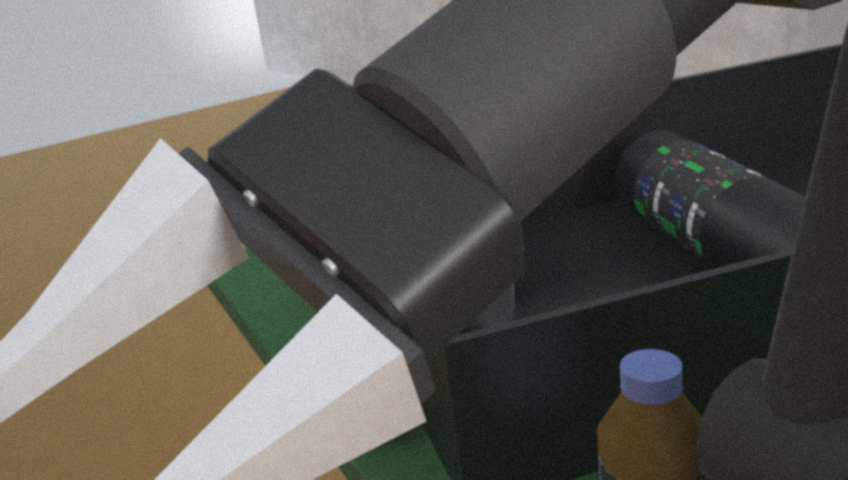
The segment joining the bottle @ (650, 423) and the point at (124, 318) has a length of 11.4 inches.
Comparing the bottle @ (650, 423) and the point at (498, 64), the smaller distance from the camera belongs to the point at (498, 64).
Of the point at (234, 348) and the point at (192, 289), the one nearer the lens is the point at (192, 289).
Straight-line distance, the point at (192, 289) to the point at (782, 118): 34.9 inches.
As the crow flies, the point at (235, 429) to the point at (110, 255) is 2.6 inches.
The image puts the point at (782, 118) at a depth of 40.1 inches.
The point at (124, 318) appears at a camera distance of 10.2 inches.
